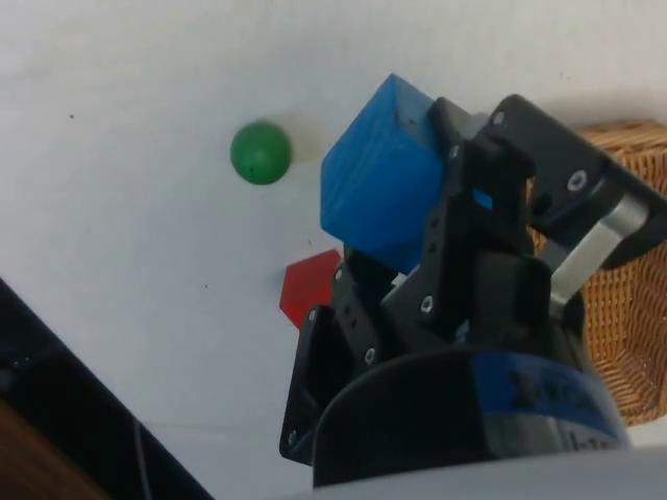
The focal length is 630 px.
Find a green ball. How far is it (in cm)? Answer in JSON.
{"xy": [261, 153], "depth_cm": 43.1}
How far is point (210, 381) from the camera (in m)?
0.68
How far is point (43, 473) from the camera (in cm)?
90.4
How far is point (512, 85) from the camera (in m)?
0.42
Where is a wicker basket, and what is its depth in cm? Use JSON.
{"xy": [626, 301], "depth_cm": 52.7}
